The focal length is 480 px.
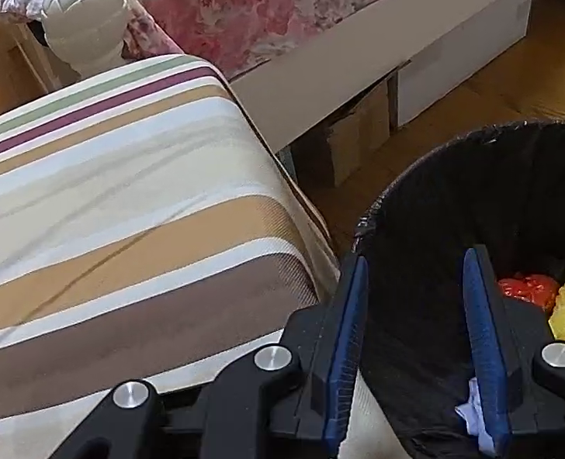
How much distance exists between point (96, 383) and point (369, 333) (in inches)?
5.24

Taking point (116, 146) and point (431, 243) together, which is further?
point (431, 243)

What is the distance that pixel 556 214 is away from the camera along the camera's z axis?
31.3cm

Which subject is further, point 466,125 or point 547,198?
point 466,125

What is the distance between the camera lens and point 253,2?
1.849 feet

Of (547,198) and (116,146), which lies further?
(547,198)

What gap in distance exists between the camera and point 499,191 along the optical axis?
305 mm

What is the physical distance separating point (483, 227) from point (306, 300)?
0.669 ft

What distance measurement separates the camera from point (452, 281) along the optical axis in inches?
12.32

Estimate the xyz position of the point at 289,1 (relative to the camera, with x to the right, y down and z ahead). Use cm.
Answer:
(-0.3, -30.8, 60.3)

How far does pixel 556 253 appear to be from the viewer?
13.10 inches

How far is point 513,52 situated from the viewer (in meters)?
1.241

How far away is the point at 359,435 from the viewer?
0.131 m

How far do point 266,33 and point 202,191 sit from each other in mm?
481

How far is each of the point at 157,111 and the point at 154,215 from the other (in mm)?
73

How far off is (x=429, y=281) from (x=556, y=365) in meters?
0.232

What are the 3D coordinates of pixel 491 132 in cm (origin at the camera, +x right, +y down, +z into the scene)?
(13.5, -6.2, 28.2)

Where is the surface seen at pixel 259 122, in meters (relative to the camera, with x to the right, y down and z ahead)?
(-0.037, -0.160, 0.715)

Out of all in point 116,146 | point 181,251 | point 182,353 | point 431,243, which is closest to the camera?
point 182,353

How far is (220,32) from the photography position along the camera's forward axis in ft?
1.846

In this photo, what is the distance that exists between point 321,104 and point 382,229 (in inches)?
22.35

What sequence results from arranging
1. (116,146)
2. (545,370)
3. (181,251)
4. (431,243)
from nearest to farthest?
(545,370) < (181,251) < (116,146) < (431,243)

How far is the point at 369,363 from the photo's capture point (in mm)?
216
